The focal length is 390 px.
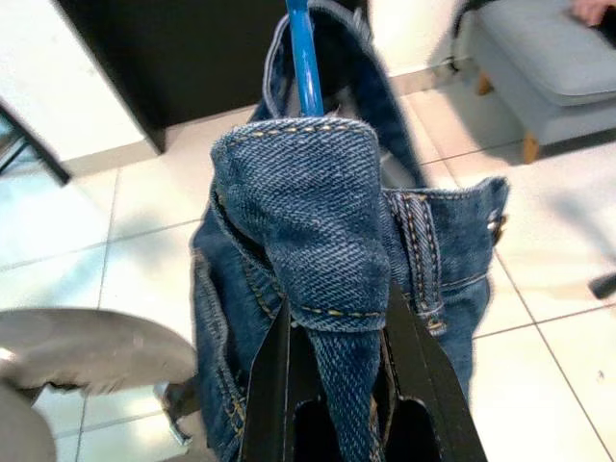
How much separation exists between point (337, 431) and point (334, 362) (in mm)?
12

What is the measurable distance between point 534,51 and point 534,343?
647mm

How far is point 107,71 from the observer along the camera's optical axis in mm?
1015

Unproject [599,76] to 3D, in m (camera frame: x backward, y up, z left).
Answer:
(-0.800, 0.302, -0.608)

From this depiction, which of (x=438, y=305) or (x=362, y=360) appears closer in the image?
(x=362, y=360)

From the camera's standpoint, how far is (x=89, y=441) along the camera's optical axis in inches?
32.88

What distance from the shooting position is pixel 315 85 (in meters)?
0.095

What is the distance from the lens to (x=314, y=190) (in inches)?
2.65

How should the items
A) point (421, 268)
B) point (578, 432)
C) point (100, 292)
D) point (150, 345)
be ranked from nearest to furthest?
point (421, 268), point (150, 345), point (578, 432), point (100, 292)

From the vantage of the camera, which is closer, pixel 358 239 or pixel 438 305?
pixel 358 239

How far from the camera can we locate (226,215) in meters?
0.082

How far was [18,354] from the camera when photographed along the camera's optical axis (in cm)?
30.9

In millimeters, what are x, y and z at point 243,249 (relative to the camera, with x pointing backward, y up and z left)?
(-87, -6, 15)

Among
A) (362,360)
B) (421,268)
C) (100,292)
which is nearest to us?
(362,360)

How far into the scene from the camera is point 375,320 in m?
0.064

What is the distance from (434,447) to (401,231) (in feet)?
0.203

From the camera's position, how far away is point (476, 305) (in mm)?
130

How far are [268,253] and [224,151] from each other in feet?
0.069

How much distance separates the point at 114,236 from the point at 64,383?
2.637 feet

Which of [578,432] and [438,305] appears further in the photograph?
[578,432]

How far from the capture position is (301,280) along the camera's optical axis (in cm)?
6.8

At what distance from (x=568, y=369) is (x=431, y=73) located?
0.907 meters

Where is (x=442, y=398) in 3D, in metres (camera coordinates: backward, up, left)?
(-0.063, -0.029, -0.022)
